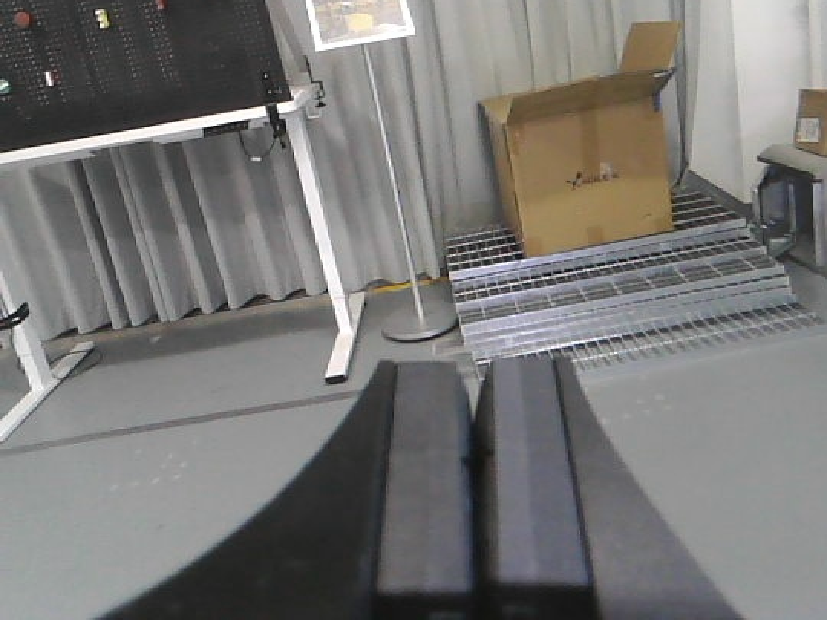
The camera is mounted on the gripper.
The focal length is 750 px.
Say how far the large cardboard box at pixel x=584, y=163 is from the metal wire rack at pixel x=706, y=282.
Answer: It comes to 51.1 cm.
